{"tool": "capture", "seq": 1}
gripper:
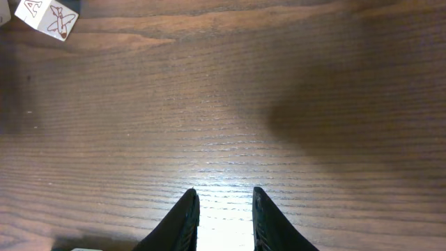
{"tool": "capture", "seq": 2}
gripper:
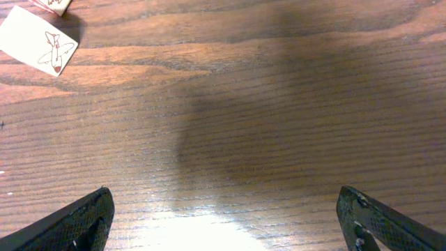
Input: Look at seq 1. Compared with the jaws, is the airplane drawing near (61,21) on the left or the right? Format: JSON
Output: {"result": "left"}
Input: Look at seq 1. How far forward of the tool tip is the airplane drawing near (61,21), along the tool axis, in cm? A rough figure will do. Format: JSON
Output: {"result_cm": 15}
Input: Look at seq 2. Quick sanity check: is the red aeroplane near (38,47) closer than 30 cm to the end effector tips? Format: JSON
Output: {"result": true}
